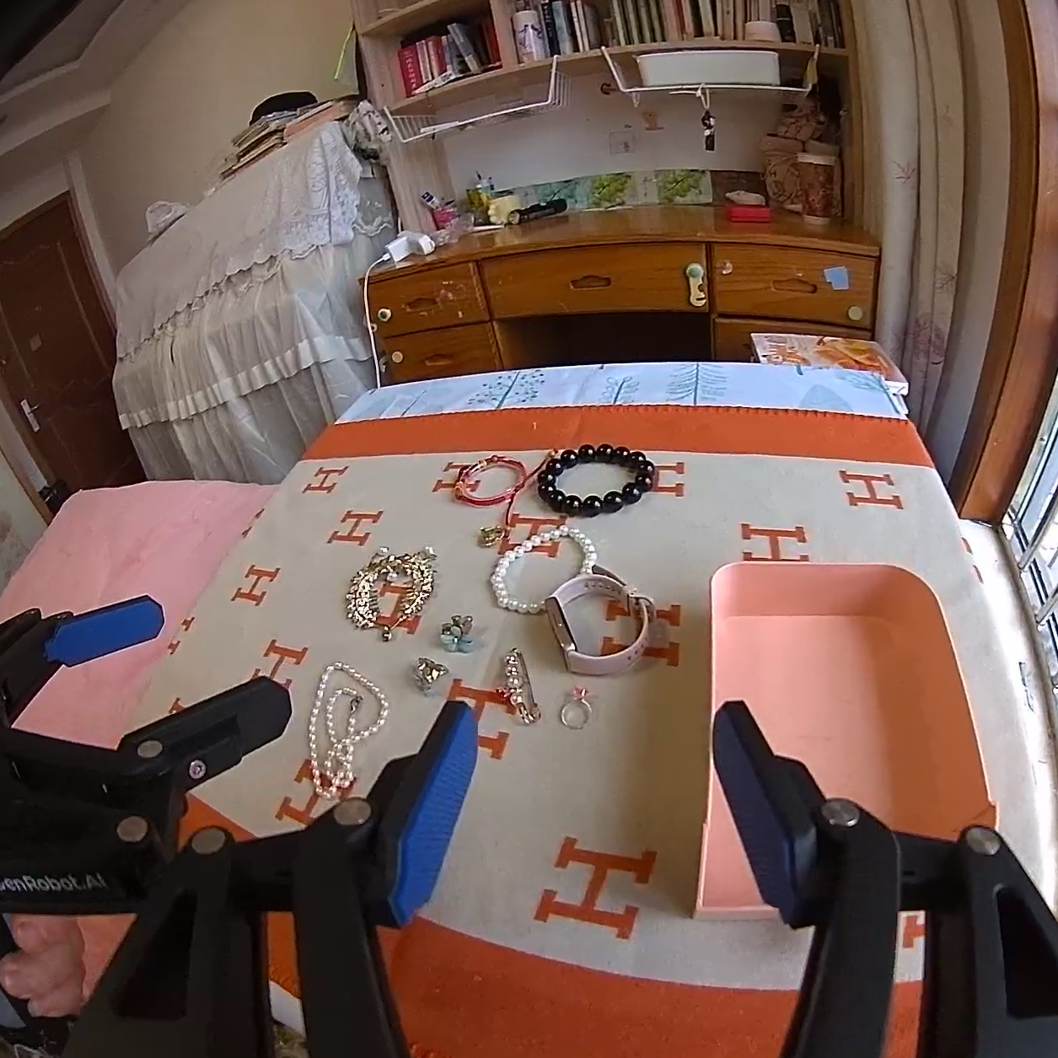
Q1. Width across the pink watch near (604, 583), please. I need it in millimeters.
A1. 61

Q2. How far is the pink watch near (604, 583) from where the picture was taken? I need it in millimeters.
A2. 324

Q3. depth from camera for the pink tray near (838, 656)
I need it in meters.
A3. 0.272

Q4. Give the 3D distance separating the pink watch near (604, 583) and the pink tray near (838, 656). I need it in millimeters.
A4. 150

